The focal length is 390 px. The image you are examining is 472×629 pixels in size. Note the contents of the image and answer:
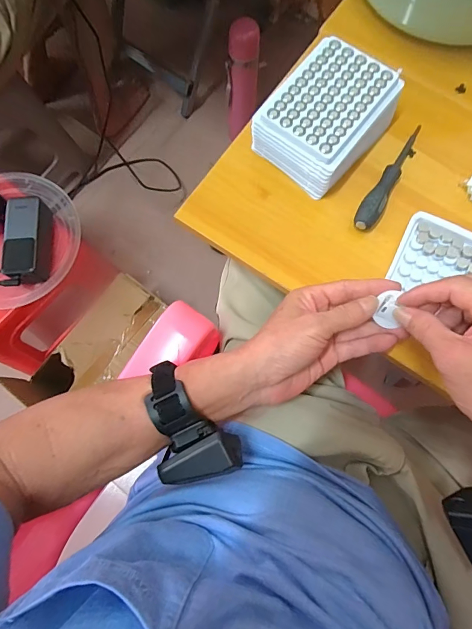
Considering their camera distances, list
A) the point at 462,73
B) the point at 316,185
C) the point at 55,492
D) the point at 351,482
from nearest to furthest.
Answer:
the point at 55,492 < the point at 351,482 < the point at 316,185 < the point at 462,73

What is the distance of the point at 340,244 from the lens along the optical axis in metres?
0.402

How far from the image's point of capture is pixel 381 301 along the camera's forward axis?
0.333 metres

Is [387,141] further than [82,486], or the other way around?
[387,141]

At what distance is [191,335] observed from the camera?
1.203ft

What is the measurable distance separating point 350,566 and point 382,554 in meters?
0.039

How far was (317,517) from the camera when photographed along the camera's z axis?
299 millimetres

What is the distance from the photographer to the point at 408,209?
40.8cm

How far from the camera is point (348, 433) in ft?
1.171

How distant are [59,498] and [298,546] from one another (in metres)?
0.189

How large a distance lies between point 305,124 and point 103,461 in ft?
1.144

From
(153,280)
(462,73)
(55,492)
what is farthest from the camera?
(153,280)

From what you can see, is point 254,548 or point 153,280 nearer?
point 254,548

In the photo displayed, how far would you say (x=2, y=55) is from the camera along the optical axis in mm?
579

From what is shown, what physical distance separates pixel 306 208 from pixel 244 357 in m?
0.188

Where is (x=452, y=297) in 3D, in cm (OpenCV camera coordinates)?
(16.2, -1.3, 28.9)

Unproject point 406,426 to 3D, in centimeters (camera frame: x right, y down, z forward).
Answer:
(20.7, 13.6, 46.5)

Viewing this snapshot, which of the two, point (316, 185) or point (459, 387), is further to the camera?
point (316, 185)

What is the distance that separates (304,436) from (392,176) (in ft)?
0.914

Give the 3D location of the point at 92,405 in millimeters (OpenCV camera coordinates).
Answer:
(-116, 74, 311)

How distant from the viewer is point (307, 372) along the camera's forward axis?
347 millimetres

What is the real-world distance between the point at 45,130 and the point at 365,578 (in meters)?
0.891

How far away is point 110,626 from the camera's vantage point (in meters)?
0.193
